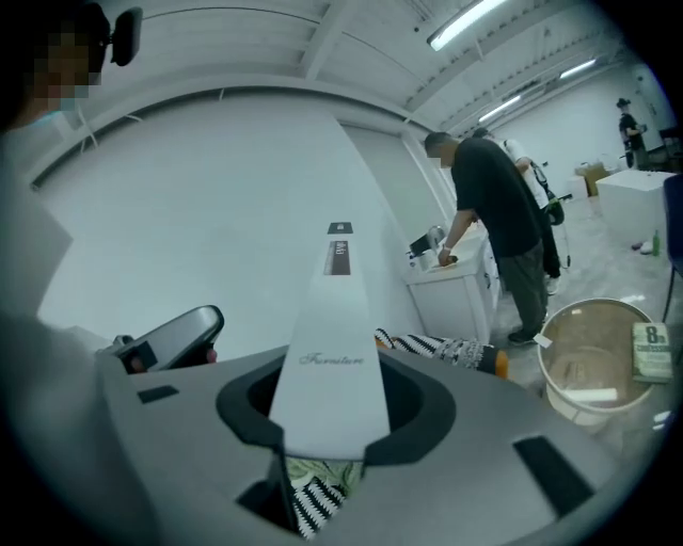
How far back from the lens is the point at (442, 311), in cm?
roughly 101.8 cm
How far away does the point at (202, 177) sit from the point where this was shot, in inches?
roughly 23.3 in
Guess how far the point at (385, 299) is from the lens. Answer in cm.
roughly 102.6 cm
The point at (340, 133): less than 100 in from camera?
yes
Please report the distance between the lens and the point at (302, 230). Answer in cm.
roughly 81.9 cm
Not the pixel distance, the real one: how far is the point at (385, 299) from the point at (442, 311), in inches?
roughly 17.5 in
